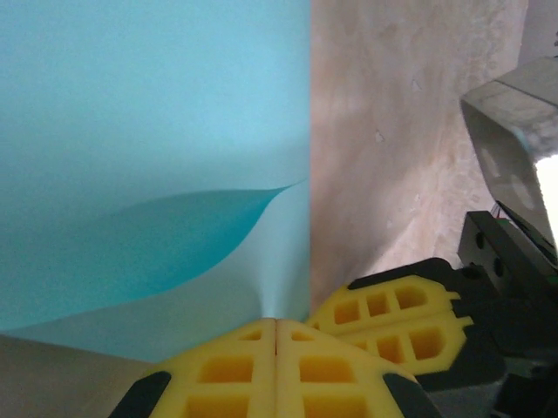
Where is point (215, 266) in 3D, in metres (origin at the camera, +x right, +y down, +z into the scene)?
(-0.014, 0.013, 0.084)

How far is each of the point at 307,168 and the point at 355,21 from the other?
0.201ft

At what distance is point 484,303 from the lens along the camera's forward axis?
107 mm

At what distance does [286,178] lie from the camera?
0.112 meters

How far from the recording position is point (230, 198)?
9.0 centimetres

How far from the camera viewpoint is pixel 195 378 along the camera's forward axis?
0.210 ft

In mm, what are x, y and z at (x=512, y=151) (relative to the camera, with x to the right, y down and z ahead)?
(57, -14, 81)

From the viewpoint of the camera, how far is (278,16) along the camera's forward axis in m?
0.097

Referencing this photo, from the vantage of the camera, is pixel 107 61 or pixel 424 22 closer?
pixel 107 61

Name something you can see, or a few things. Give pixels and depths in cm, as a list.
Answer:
- sheet (148, 113): 7.0 cm

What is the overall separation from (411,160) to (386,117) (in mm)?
51

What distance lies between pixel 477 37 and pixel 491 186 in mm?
242

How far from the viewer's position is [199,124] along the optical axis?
81 millimetres

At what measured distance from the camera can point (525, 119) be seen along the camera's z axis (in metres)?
0.075

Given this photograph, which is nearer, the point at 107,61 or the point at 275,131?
the point at 107,61

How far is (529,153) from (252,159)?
0.066m

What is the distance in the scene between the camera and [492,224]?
0.443 feet

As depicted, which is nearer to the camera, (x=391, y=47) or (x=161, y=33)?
(x=161, y=33)
